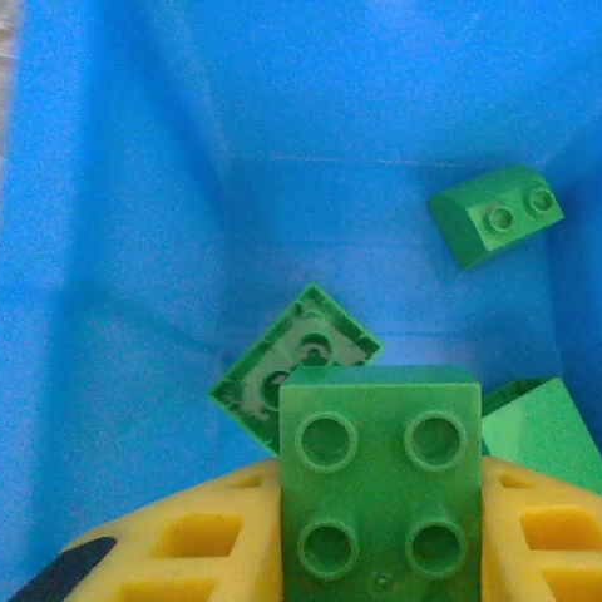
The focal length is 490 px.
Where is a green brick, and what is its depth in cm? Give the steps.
Location: (380, 458)
Edges: (281, 484), (480, 484)
Span in pixels = 480 - 281 = 199 px
Actual span ≈ 3.0 cm
Depth = focal length × actual span / span in pixels = 490 × 3.0 / 199 = 7.4 cm
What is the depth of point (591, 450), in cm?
14.8
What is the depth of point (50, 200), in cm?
6.8
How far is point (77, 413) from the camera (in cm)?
7.5
